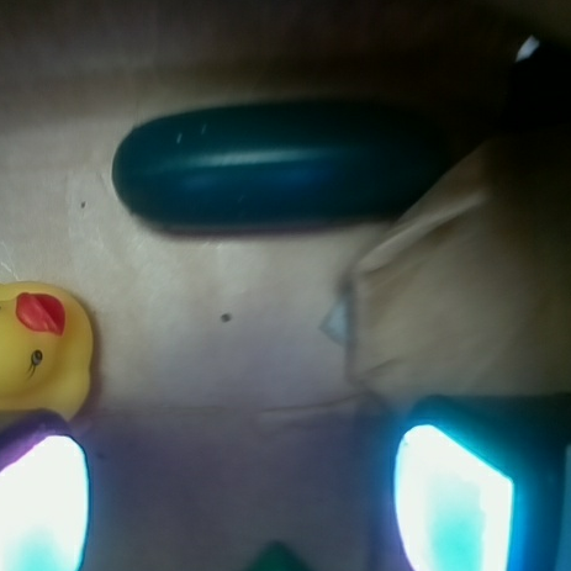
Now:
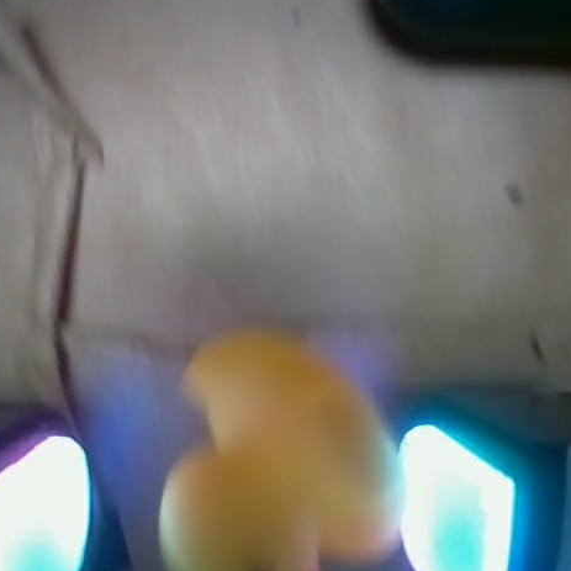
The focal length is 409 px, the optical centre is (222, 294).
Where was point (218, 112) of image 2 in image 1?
[32, 266]
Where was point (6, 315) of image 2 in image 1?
out of view
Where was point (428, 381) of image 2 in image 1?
[177, 444]
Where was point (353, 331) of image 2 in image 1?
[122, 409]
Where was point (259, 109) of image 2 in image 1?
[58, 263]
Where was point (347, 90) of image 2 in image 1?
[115, 251]
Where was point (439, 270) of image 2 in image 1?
[179, 368]
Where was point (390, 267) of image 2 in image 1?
[146, 366]
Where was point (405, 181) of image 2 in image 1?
[154, 310]
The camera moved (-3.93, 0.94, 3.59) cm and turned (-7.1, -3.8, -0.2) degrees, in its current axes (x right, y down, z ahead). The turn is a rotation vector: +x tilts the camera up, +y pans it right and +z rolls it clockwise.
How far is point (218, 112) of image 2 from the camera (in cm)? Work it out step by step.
Match in image 1: (32, 266)
Lens distortion: small
With the camera's turn undone = (32, 266) rotated by (7.1, 3.8, 0.2) degrees = (61, 215)
Disparity in x = 61 − 218 = -157 px
Pixels from centre = 61 − 222 = -161 px
Depth = (focal length × move right − pixels from centre × move ahead) / disparity = (409 × (-3.93) − (-161) × 3.59) / (-157) = (-1607.37 − (-577.99)) / (-157) = -1029.38 / (-157) = 6.6 cm
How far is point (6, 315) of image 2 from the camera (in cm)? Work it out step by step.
Match in image 1: out of view, so can't triangulate
Estimated depth ≈ 6.8 cm
